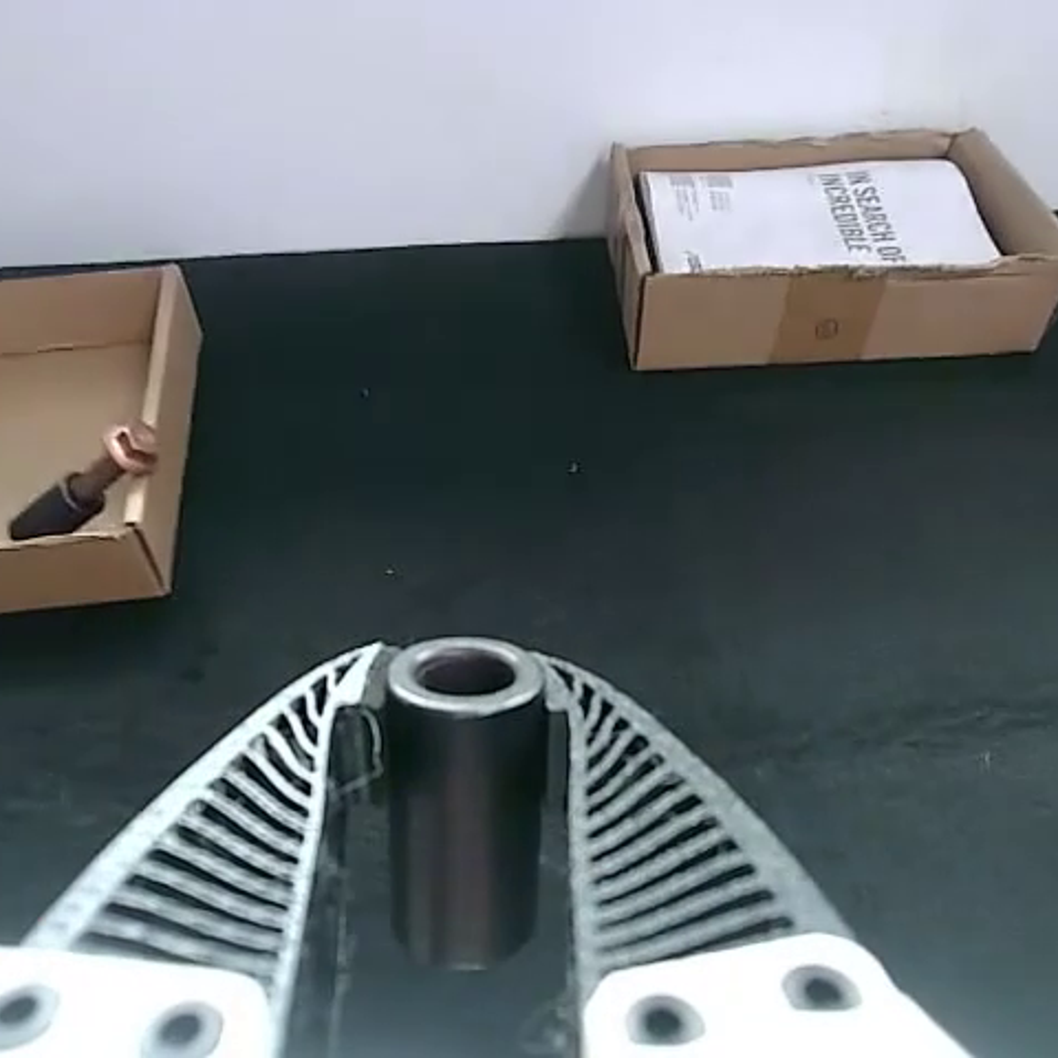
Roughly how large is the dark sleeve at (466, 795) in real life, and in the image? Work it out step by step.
Actual size ≈ 4.2 cm
Edges: (466, 640), (466, 968)
Apparent size = 968 - 640 = 328 px
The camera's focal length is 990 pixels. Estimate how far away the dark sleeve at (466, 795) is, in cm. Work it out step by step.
Distance = focal length × actual size / apparent size = 990 × 4.2 / 328 = 12.7 cm
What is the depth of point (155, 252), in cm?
49.9
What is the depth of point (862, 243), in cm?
44.3
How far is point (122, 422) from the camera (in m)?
0.418
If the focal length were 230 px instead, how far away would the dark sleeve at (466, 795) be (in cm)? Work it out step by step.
Distance = focal length × actual size / apparent size = 230 × 4.2 / 328 = 2.9 cm
